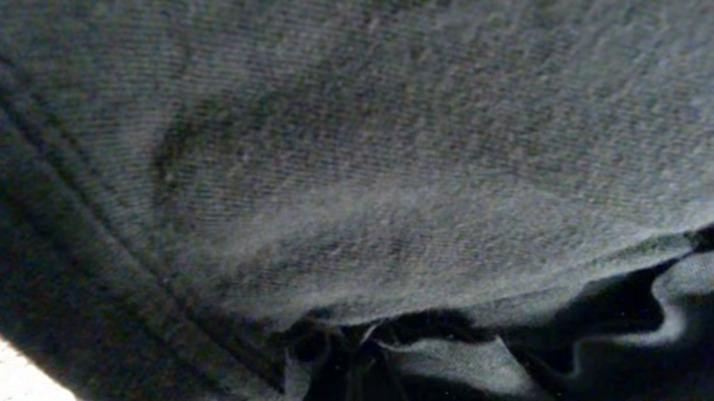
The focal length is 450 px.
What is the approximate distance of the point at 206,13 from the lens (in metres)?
0.065

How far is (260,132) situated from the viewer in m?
0.074

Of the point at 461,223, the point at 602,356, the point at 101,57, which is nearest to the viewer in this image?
the point at 101,57

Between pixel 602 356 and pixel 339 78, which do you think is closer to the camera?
pixel 339 78

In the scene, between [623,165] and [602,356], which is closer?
[623,165]

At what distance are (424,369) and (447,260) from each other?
0.033 m

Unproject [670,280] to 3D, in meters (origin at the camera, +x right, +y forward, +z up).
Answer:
(0.079, 0.110, -0.020)

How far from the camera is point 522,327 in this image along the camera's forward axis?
112 millimetres

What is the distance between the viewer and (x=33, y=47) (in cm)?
6.4

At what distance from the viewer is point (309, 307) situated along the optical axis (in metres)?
0.094

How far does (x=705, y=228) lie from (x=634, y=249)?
0.021m

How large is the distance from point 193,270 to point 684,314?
0.407 ft

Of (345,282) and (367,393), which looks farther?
(345,282)

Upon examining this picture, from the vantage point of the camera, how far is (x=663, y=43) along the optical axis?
0.251ft

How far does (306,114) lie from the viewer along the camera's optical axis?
0.074 meters

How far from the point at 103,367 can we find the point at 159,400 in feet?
0.046

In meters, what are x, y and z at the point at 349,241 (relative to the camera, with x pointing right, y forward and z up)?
(-0.001, 0.087, -0.008)

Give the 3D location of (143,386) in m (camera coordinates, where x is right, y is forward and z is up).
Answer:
(-0.043, 0.090, -0.038)

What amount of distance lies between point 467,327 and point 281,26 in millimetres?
78

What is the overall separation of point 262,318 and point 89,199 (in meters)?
0.039

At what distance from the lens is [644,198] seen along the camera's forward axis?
0.088 meters

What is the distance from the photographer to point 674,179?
0.286 ft

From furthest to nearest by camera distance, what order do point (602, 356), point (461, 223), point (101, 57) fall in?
point (602, 356)
point (461, 223)
point (101, 57)
